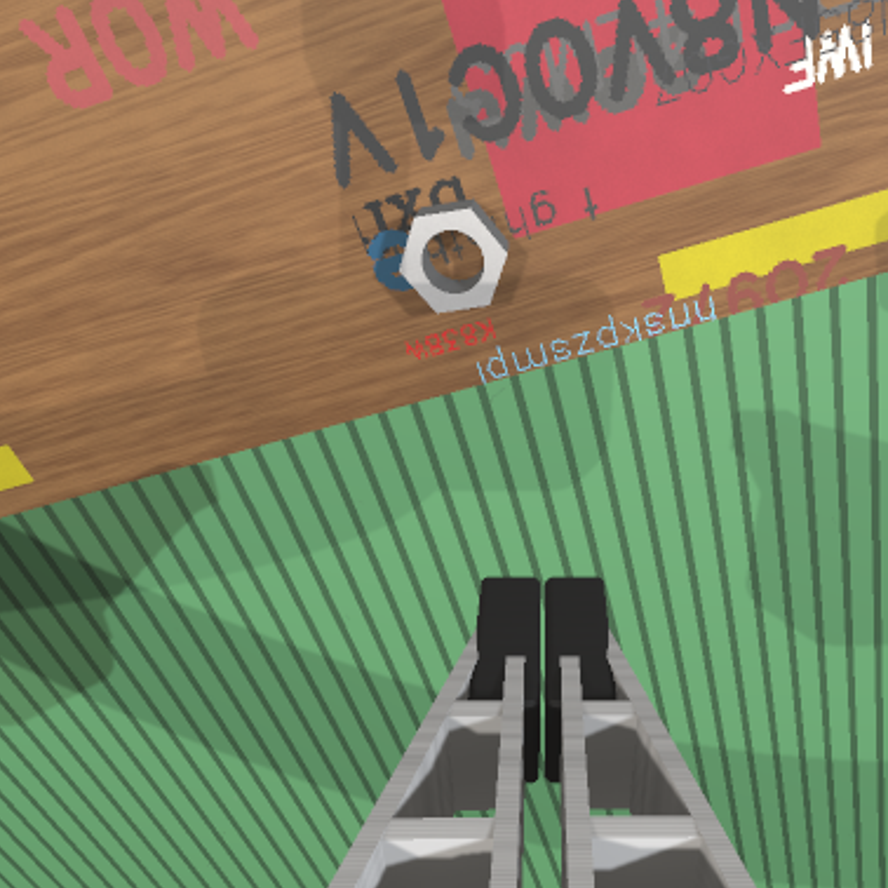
Distance between end-effector fingertips and the nut @ (433, 280), in cm?
~14.0 cm.
Move the jaws to point at pixel (468, 261): how far each way, in cm?
Left by 2.1 cm / up by 1.0 cm.
how far ahead of the gripper tips is pixel (468, 261) along its axis
Answer in cm.
~14.7 cm.
